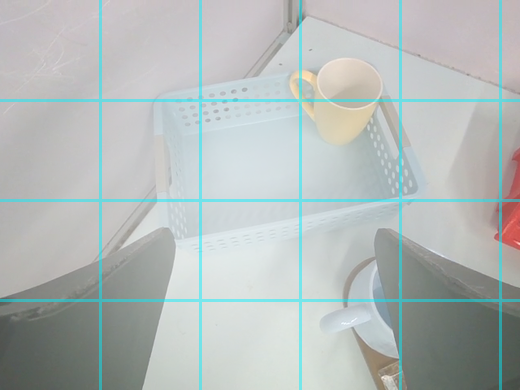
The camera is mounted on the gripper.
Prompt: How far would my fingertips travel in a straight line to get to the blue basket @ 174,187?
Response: approximately 0.301 m

